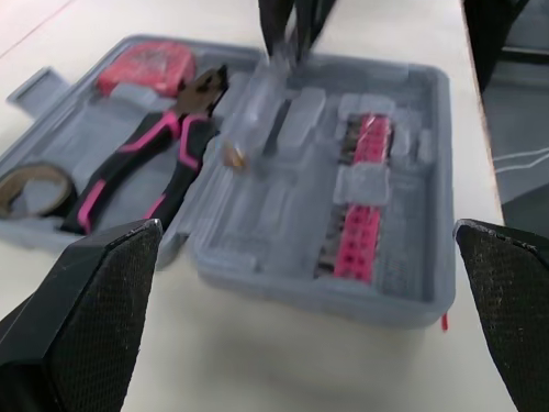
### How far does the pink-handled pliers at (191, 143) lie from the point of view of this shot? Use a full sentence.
The estimated depth of the pink-handled pliers at (191, 143) from the camera is 25.2 centimetres.

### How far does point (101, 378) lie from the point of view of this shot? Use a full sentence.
The estimated depth of point (101, 378) from the camera is 6.8 centimetres.

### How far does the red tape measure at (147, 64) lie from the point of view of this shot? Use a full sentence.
The estimated depth of the red tape measure at (147, 64) from the camera is 30.8 centimetres.

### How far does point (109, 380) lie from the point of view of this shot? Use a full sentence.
The estimated depth of point (109, 380) from the camera is 7.1 centimetres.

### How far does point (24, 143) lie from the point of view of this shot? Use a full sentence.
The estimated depth of point (24, 143) from the camera is 25.8 centimetres.

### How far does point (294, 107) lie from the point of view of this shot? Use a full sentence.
The estimated depth of point (294, 107) from the camera is 27.7 centimetres.

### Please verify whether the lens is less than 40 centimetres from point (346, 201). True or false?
true

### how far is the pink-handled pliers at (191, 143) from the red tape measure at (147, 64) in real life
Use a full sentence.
In the real scene, the red tape measure at (147, 64) and the pink-handled pliers at (191, 143) are separated by 9.6 centimetres, point to point.

